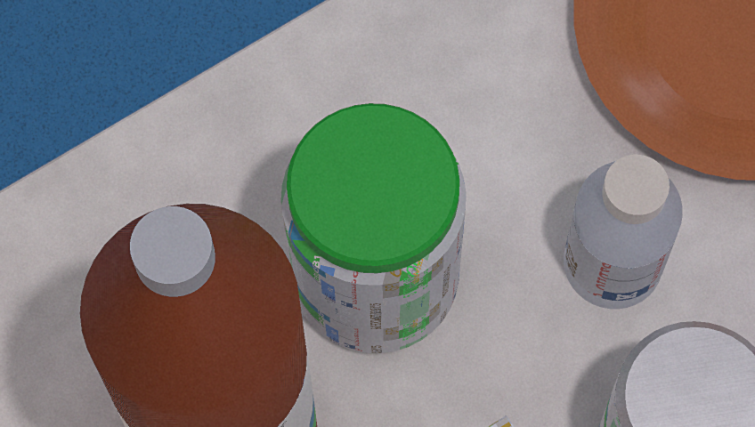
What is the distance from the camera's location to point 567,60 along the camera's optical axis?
3.791 feet

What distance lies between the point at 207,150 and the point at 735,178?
0.275 meters

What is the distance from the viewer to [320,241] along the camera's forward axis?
3.196 ft

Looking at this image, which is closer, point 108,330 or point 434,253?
point 108,330

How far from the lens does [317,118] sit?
1146mm

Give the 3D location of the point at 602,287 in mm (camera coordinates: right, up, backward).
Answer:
(112, -37, -1081)

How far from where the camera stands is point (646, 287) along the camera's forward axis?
42.84 inches

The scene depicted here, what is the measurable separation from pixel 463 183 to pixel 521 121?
0.491 feet

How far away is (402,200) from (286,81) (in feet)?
0.635

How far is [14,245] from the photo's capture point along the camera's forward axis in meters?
1.124

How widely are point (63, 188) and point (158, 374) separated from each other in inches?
12.30

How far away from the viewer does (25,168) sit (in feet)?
6.315

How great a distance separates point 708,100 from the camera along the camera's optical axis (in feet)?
3.750

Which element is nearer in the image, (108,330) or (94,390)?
(108,330)

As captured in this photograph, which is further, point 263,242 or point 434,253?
point 434,253

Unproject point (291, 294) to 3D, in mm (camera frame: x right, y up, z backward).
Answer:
(-34, -32, -865)

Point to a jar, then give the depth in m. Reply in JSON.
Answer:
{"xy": [374, 227], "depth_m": 0.976}

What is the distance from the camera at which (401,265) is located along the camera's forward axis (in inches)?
38.53
